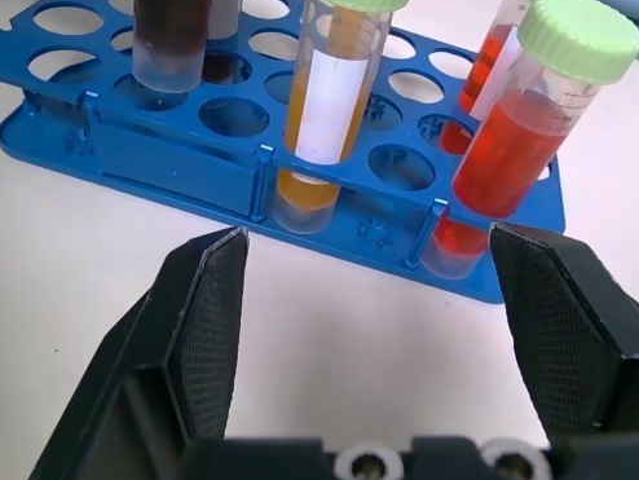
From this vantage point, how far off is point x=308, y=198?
20.3 cm.

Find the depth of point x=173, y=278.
7.6 cm.

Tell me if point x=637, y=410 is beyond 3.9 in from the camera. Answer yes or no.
No.

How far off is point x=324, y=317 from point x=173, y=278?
12.9 cm.

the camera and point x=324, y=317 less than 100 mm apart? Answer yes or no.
No.

